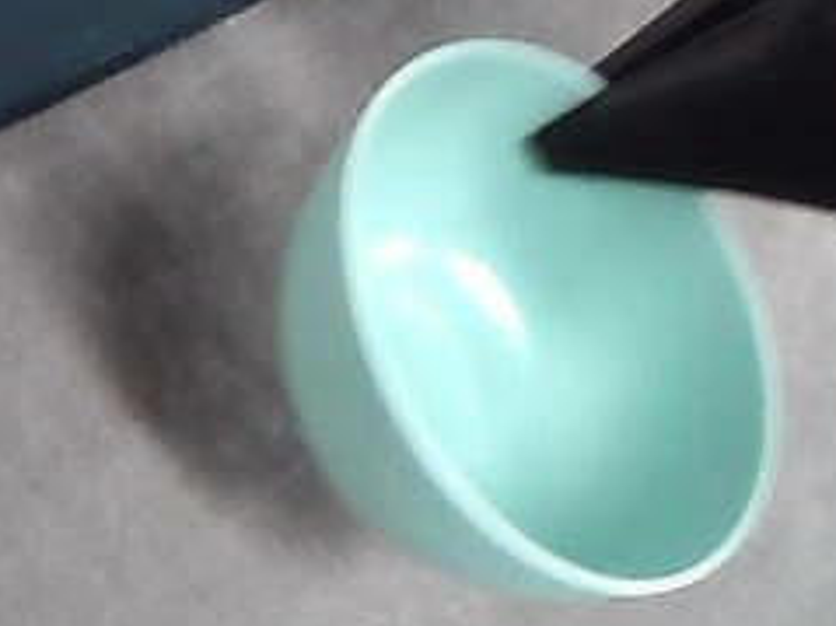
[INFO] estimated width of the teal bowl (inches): 5
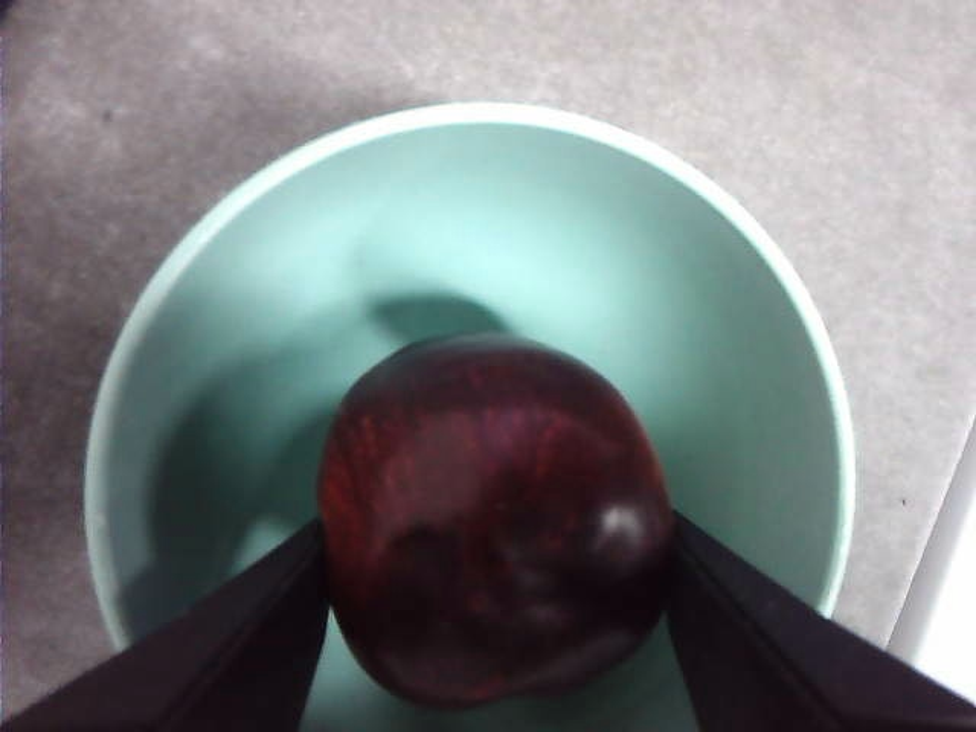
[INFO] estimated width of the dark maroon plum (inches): 2
